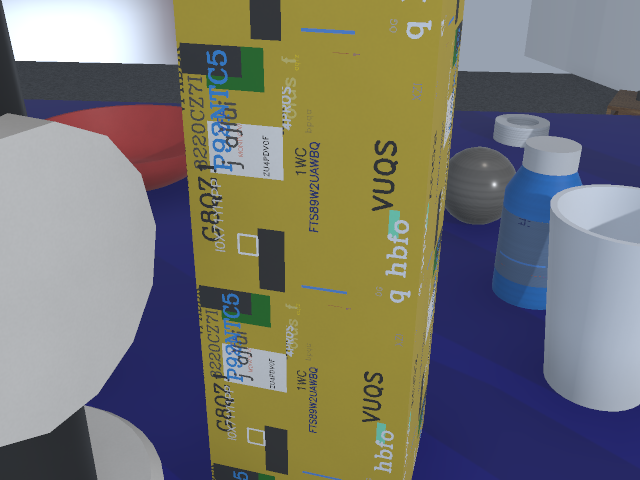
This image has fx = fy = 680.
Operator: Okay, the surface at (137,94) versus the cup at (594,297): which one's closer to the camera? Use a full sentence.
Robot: Weighing the surface at (137,94) against the cup at (594,297) for camera distance, the nearer is the cup at (594,297).
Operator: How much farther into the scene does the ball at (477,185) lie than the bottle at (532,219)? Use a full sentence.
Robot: Relative to the bottle at (532,219), the ball at (477,185) is further back by 9.4 cm.
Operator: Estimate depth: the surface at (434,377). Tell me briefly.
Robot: The depth of the surface at (434,377) is 34.1 cm.
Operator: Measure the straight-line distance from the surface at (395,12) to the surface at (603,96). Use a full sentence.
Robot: distance from the surface at (395,12) to the surface at (603,96) is roughly 444.5 cm
